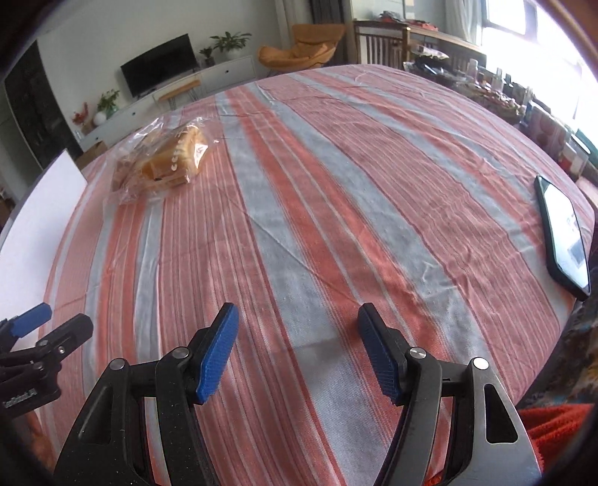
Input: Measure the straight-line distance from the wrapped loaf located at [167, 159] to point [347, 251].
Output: 18.4 centimetres
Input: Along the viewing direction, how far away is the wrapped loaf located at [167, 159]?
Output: 18.6 centimetres
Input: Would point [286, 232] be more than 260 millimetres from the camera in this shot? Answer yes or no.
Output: No
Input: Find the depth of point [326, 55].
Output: 134.7 centimetres
